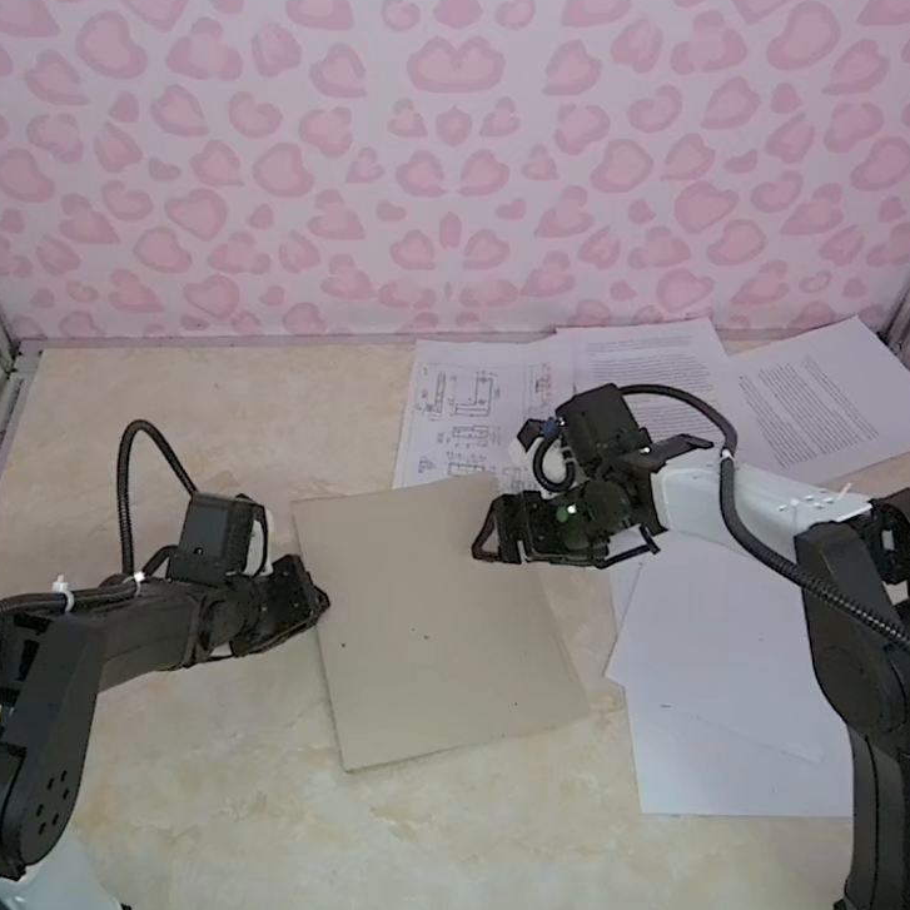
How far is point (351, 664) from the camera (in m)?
0.939
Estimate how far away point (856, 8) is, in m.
0.938
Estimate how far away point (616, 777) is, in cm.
87.1
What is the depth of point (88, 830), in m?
0.845
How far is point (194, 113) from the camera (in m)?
1.025
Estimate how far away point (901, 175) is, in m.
1.081
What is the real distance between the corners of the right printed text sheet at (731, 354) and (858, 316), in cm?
19.3
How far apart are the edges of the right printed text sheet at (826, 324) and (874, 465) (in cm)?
21.6
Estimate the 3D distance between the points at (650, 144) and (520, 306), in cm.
26.8
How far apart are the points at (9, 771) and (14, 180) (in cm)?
79.9
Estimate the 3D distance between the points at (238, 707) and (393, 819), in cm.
18.7
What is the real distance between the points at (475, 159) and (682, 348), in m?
0.380
